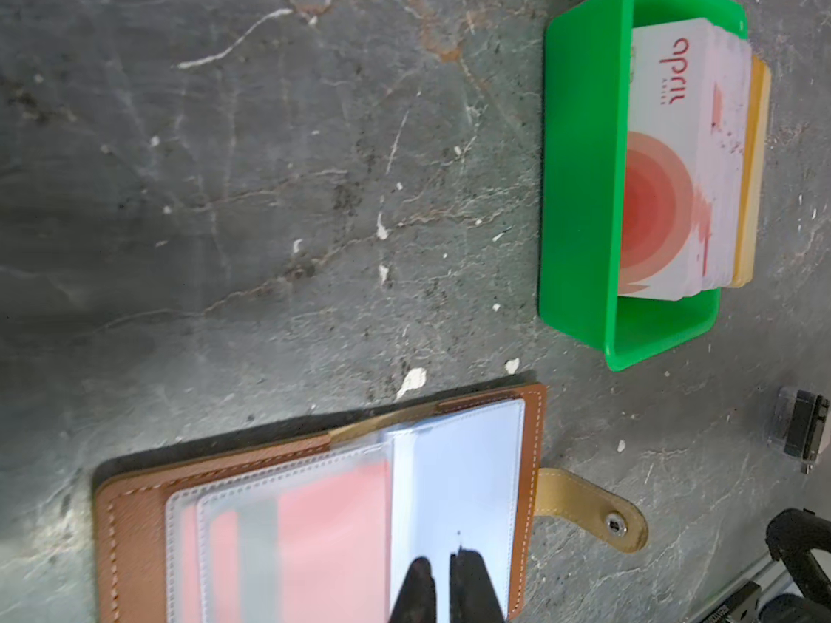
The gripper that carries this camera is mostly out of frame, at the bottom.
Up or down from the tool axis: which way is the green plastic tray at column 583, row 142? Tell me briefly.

Move the gripper up.

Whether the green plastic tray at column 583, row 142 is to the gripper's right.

Yes

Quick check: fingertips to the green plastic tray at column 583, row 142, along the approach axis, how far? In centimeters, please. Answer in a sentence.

Projected onto the approach axis, the distance from the fingertips to the green plastic tray at column 583, row 142 comes to 12.3 centimeters.

